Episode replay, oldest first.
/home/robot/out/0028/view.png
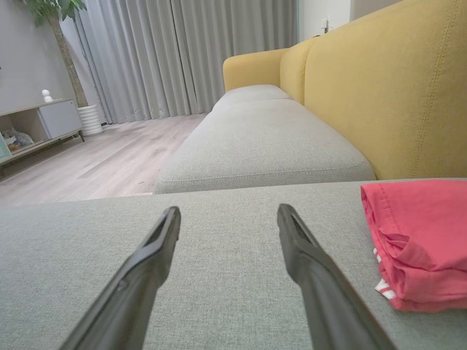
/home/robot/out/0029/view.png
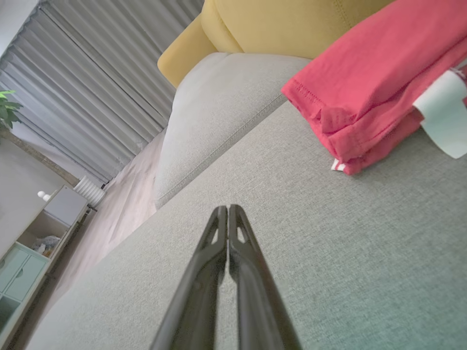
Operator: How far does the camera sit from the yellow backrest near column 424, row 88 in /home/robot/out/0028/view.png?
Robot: 45.1 cm
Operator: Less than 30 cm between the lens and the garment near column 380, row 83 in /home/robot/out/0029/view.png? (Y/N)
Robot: Y
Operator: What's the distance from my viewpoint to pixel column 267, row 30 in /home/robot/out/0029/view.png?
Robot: 79.0 cm
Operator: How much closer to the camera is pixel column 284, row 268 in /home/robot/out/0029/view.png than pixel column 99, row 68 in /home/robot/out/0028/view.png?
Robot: 327.3 cm
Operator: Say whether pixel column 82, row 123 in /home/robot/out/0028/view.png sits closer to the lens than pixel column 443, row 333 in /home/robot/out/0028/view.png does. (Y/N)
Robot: N
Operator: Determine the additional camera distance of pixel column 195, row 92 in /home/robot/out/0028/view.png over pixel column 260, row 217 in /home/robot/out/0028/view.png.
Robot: 320.4 cm
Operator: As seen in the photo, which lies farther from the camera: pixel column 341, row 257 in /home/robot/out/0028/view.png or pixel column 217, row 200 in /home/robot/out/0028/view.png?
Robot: pixel column 217, row 200 in /home/robot/out/0028/view.png
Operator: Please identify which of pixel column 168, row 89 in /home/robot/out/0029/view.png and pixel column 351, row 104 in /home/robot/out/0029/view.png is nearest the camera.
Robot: pixel column 351, row 104 in /home/robot/out/0029/view.png
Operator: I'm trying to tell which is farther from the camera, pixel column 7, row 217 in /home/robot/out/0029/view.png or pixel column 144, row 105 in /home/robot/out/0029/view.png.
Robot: pixel column 144, row 105 in /home/robot/out/0029/view.png
